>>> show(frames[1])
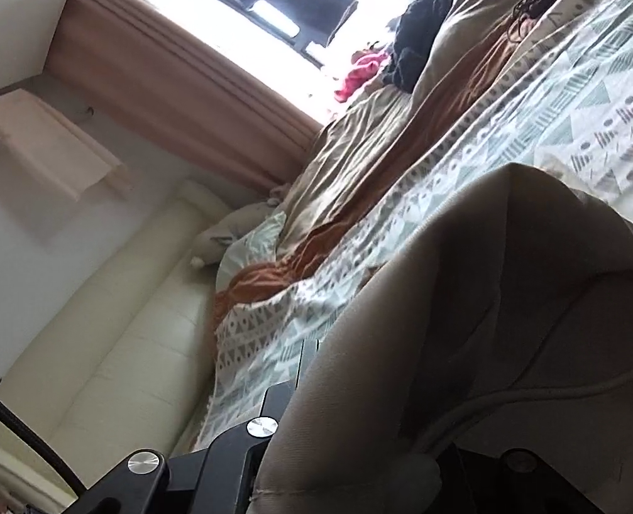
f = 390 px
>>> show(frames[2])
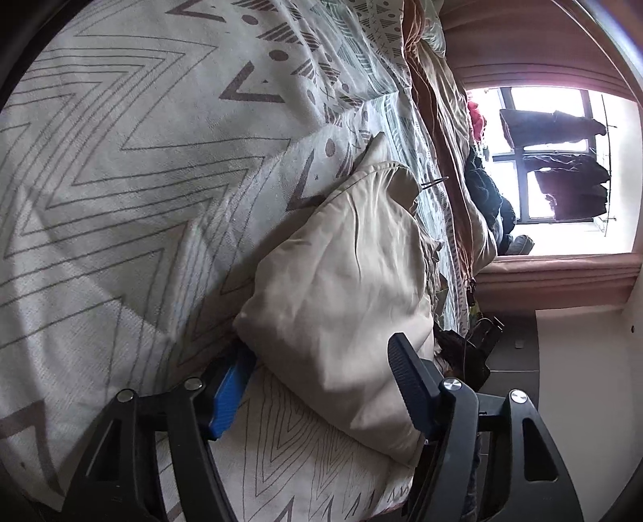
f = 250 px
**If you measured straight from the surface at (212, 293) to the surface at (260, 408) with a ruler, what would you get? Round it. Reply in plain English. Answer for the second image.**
Around 7 centimetres.

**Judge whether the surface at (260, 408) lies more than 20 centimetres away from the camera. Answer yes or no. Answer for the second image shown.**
No

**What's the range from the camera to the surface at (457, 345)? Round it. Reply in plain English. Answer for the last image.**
Looks like 30 centimetres.

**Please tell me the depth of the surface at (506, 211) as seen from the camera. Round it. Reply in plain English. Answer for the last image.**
Roughly 162 centimetres.

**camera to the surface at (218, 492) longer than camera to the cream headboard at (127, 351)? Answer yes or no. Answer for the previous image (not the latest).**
No

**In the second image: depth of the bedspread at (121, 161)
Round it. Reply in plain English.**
Approximately 6 centimetres.

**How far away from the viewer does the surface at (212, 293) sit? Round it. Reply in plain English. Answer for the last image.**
Roughly 10 centimetres from the viewpoint.

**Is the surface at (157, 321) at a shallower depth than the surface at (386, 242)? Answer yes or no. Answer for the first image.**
No

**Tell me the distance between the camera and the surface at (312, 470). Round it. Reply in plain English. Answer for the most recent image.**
Estimated at 14 centimetres.

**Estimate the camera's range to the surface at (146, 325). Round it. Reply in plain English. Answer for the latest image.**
I'd estimate 7 centimetres.

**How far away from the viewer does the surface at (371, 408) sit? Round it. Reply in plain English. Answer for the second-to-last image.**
The surface at (371, 408) sits about 7 centimetres away.

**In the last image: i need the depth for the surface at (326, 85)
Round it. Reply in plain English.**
18 centimetres, roughly.

